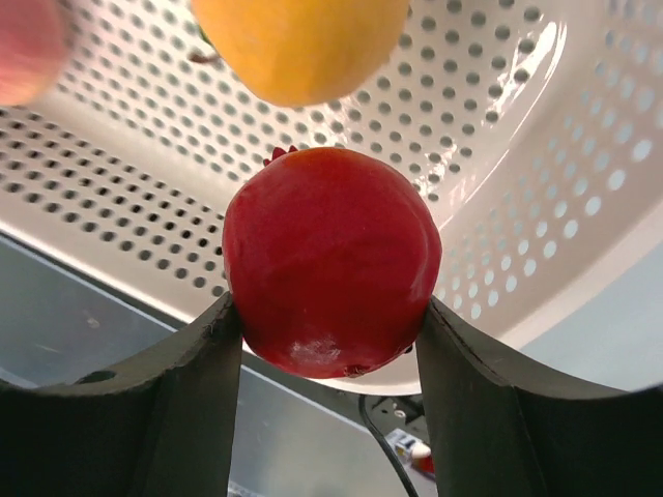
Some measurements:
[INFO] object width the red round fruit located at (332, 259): 6.4cm
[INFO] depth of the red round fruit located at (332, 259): 11.0cm
